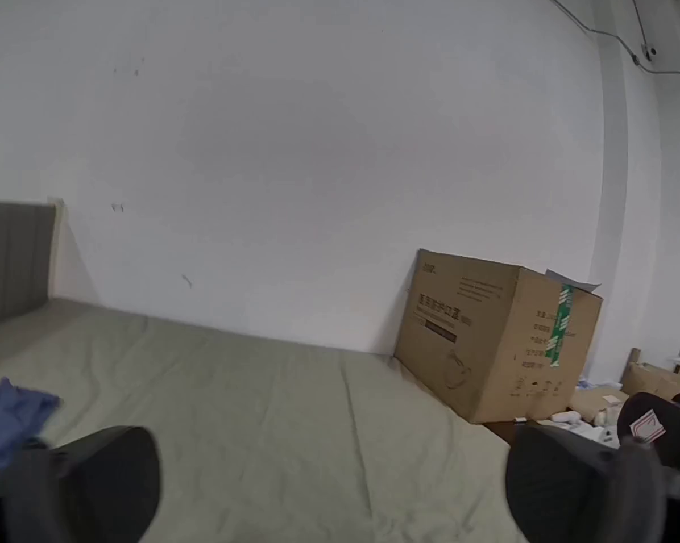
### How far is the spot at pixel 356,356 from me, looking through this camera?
1.289 metres.

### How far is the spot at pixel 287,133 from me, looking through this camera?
1.191 metres.

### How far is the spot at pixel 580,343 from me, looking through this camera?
0.964 metres.

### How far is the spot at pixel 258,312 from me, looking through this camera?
1.253 metres.

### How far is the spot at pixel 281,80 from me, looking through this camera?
1.149 metres.

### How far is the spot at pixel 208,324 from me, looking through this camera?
1.199 metres.

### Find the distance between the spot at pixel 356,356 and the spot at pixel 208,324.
0.610 metres.

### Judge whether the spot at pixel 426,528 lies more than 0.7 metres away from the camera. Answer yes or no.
No.

